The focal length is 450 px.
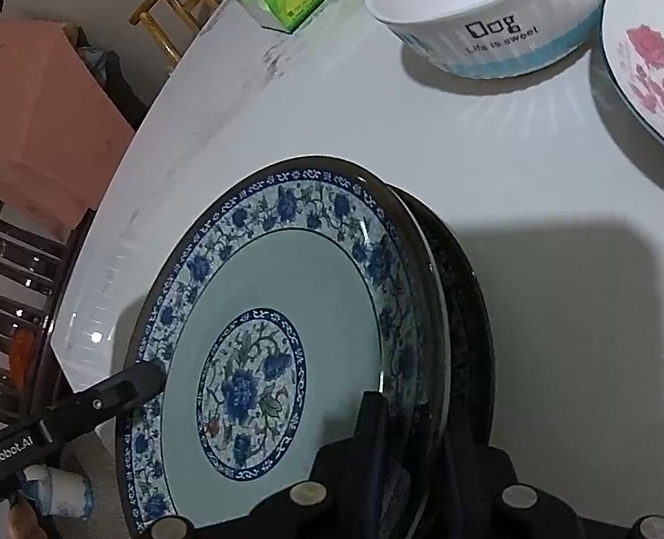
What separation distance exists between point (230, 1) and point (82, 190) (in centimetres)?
168.0

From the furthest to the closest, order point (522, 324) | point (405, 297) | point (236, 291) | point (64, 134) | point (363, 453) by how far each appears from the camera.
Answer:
point (64, 134)
point (236, 291)
point (522, 324)
point (405, 297)
point (363, 453)

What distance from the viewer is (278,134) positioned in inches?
12.18

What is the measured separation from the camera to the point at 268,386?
0.177 metres

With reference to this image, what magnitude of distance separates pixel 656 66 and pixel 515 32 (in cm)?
5.8

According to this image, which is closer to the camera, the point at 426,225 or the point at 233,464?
the point at 426,225

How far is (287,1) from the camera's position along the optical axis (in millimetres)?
358

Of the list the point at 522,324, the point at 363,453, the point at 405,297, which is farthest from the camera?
the point at 522,324

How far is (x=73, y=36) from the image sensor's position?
1.790m

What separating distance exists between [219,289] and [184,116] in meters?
0.349

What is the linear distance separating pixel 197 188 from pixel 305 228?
0.221m

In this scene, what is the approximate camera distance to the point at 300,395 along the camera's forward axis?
16.3 cm

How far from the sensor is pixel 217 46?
1.787ft

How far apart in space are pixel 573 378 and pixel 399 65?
8.10 inches

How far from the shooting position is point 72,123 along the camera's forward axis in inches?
71.46

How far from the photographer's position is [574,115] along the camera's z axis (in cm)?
16.0

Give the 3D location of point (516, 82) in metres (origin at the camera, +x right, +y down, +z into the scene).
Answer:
(0.084, -0.090, 0.187)

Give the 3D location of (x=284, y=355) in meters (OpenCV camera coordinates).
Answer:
(-0.019, 0.033, 0.175)

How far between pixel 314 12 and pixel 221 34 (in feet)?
0.804

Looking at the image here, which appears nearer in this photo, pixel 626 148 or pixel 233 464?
pixel 626 148

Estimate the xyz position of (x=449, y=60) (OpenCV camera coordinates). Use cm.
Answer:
(4.6, -8.8, 17.0)

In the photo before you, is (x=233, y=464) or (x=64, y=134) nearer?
(x=233, y=464)

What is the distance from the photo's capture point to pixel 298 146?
28.4 cm
